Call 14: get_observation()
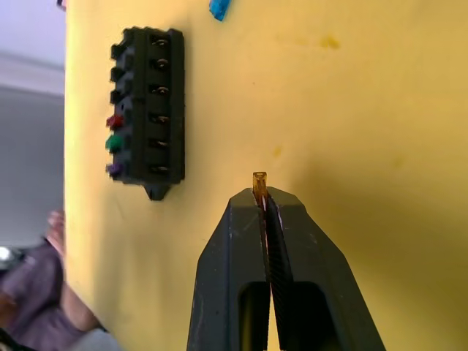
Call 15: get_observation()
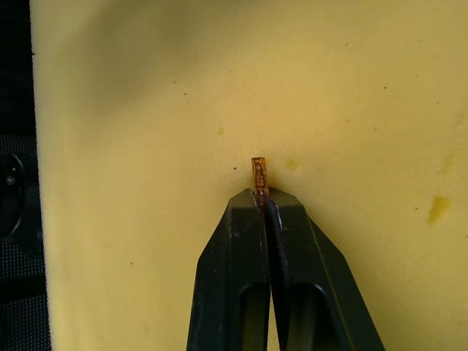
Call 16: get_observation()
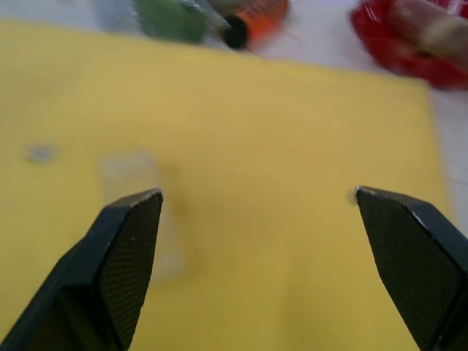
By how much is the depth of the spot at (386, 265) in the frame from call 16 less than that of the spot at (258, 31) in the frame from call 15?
2.7 cm

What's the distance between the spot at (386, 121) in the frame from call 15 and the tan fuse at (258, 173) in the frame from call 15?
around 4.3 cm

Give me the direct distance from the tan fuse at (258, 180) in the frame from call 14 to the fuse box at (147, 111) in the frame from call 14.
around 9.2 cm

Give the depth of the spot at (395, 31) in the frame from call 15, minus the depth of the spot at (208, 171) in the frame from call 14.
-6.7 cm

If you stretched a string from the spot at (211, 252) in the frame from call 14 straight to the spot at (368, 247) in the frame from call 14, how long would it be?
around 4.7 cm

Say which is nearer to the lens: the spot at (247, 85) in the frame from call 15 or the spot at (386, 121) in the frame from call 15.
the spot at (386, 121) in the frame from call 15

